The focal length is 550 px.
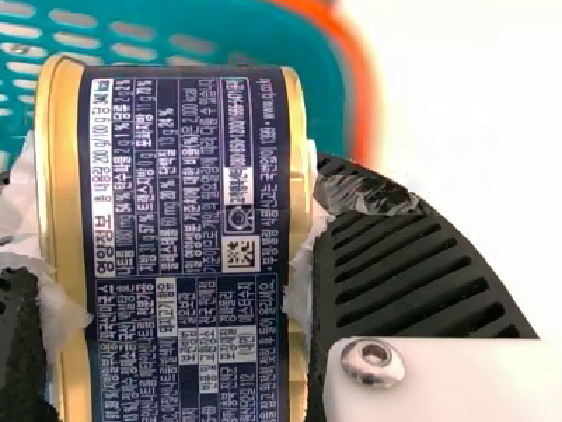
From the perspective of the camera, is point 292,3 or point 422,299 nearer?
point 422,299

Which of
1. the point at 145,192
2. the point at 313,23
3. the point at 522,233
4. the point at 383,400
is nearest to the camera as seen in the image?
the point at 383,400

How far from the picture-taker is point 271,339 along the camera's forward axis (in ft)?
0.35

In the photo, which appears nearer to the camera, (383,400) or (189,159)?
(383,400)

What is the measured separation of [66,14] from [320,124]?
0.512 ft

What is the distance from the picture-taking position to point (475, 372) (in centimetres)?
7.2

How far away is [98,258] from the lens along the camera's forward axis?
9.9 cm

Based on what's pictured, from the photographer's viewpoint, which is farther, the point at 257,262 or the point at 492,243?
the point at 492,243

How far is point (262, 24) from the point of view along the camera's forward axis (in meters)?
0.26

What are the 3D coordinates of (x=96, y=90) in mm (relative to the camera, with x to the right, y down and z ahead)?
(-34, -22, 96)

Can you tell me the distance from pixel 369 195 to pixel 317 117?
0.14 meters

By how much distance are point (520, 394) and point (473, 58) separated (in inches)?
11.27

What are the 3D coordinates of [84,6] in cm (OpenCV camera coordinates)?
(-10.5, -11.0, 27.6)

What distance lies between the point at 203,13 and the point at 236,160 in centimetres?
19.3

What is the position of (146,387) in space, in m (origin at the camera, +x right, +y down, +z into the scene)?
(-0.026, 0.034, 0.106)

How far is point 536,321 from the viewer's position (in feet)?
0.95

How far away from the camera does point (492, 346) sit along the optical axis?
76 millimetres

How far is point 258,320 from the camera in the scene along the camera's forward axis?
106mm

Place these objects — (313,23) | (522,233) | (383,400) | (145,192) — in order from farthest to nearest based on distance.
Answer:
1. (522,233)
2. (313,23)
3. (145,192)
4. (383,400)

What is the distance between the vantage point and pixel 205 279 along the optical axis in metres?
0.10

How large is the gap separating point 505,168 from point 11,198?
269 millimetres

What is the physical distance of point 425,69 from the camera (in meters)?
0.31

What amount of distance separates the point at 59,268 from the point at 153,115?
0.03 metres
